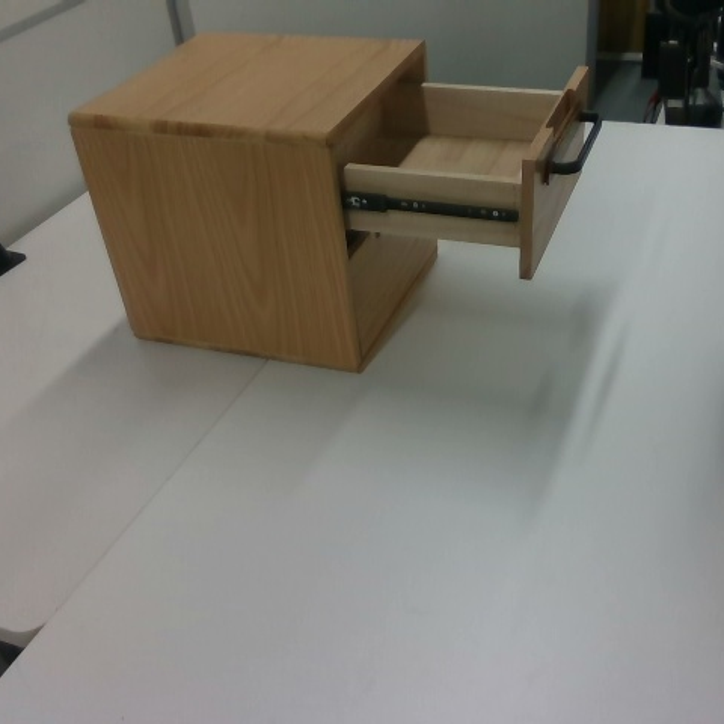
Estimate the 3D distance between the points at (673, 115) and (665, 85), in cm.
4.6
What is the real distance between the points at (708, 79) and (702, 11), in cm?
13.4
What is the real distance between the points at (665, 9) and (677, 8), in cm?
1.5
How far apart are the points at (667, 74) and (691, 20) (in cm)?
5.6
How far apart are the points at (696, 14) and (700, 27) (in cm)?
3.6
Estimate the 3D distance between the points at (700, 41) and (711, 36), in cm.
4.6
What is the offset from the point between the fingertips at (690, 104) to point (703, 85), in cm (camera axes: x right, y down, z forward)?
2.2, -2.8, 2.1
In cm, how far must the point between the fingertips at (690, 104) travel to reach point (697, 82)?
4.1
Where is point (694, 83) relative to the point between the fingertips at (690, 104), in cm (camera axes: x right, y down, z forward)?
1.2, -3.1, 2.4
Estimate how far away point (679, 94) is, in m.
0.953
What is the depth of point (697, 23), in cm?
94.6
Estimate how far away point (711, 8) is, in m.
0.923
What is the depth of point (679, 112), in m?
0.986
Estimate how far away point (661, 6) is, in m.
0.944
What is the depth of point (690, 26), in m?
0.936
